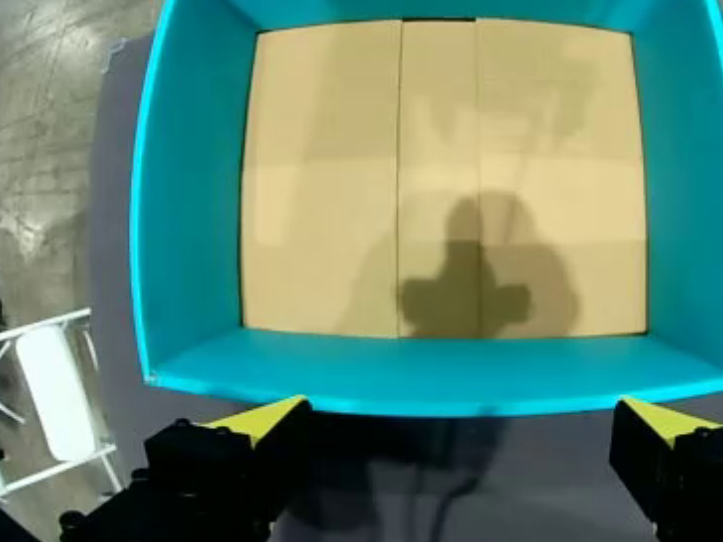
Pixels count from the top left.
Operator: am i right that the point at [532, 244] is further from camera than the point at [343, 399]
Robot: Yes
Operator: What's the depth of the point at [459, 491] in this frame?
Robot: 348 mm
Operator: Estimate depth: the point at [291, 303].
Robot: 366 mm
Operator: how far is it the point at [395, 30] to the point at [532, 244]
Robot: 222 mm
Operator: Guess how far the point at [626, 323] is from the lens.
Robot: 300 mm
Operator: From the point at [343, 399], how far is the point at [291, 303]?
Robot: 161 mm
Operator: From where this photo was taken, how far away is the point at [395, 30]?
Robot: 329 mm
